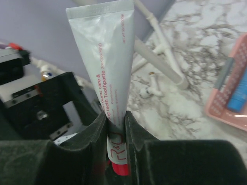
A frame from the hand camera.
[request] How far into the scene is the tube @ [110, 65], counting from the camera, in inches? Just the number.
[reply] 4.6
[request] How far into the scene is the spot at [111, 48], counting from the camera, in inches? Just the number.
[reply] 4.5
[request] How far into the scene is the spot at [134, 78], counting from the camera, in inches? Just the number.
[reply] 26.1
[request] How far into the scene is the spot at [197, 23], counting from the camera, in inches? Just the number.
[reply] 21.4
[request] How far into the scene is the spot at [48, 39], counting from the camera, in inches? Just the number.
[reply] 22.9
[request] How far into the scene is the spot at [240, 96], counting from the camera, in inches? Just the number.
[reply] 13.8
